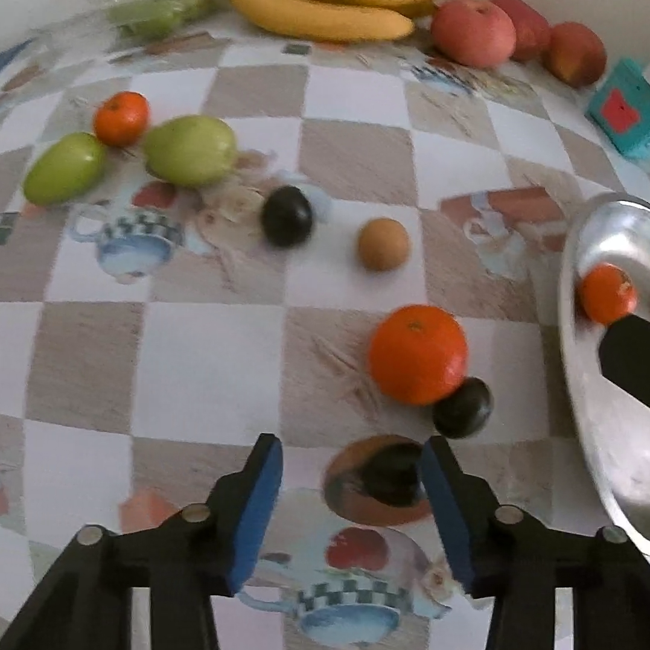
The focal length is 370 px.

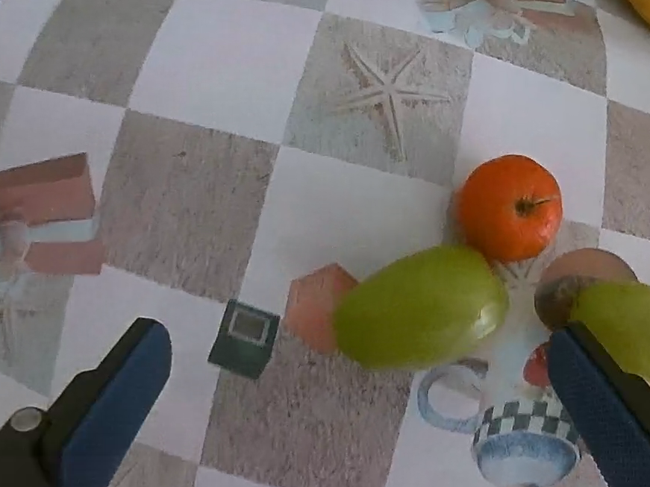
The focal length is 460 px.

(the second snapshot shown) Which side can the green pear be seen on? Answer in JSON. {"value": "right"}
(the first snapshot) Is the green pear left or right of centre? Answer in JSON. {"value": "left"}
